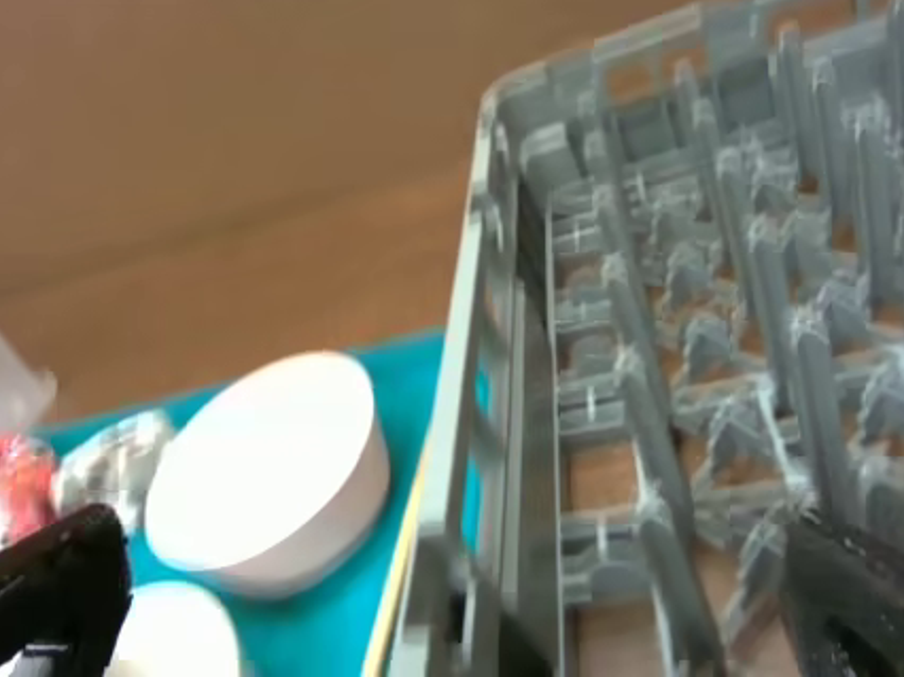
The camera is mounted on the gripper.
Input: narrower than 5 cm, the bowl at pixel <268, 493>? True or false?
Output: False
